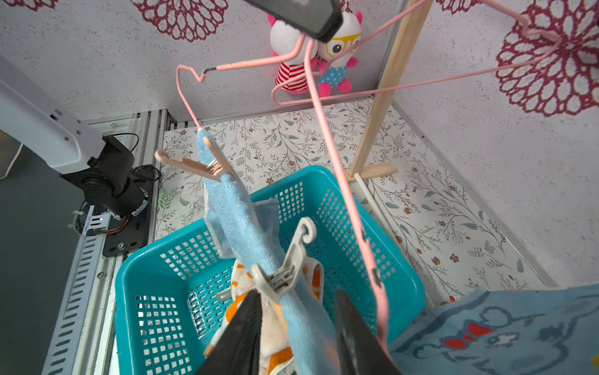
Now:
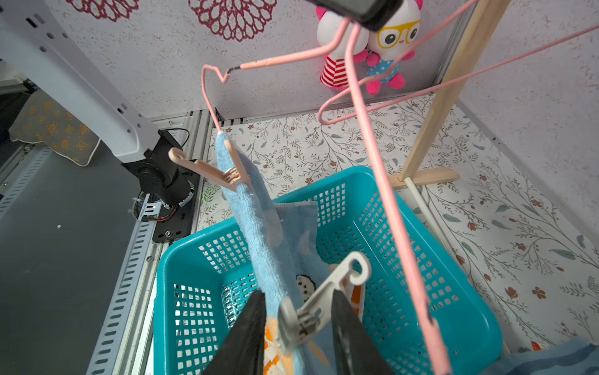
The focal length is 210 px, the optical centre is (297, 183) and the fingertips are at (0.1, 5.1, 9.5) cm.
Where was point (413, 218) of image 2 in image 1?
[360, 208]
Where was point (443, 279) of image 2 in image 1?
[384, 256]
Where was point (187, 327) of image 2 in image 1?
[153, 336]
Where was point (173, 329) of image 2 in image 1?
[139, 339]
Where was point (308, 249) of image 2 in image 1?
[272, 243]
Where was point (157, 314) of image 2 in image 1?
[118, 327]
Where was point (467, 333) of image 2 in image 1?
[402, 296]
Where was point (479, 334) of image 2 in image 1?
[409, 295]
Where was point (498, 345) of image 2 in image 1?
[423, 302]
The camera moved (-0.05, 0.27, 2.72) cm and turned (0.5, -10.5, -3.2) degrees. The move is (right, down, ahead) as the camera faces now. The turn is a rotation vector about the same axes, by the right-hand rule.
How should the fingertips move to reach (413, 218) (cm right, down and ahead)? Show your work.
Same point in image 1: (360, 208)
Lens distortion: small, but non-square pixels can throw off triangulation
Depth by eye ≈ 29.7 cm
Right of the camera ≈ 16.5 cm
Down from the camera ≈ 4.6 cm
Offset = (right, down, depth) − fingertips = (16.5, 4.6, 29.7) − (0.1, 5.1, 9.5) = (16.4, -0.5, 20.2) cm
Between the fingers? no
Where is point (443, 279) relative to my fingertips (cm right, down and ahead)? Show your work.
Same point in image 1: (384, 256)
Lens distortion: small
Without the rotation = (384, 256) rotated by (-0.5, 10.5, 3.2) degrees = (429, 272)
Shift in x = 429 − 443 = -14 px
Pixels from centre = 429 − 297 = 132 px
Depth = (focal length × move right − pixels from centre × move ahead) ÷ shift = (210 × (-0.05) − 132 × 2.72) ÷ (-14) = (-10.5 − 359.04) ÷ (-14) = -369.54 ÷ (-14) = 26.4 cm
Right of the camera ≈ 18.5 cm
Down from the camera ≈ 11.3 cm
Offset = (right, down, depth) − fingertips = (18.5, 11.3, 26.4) − (0.1, 5.1, 9.5) = (18.4, 6.2, 16.9) cm
Between the fingers? no
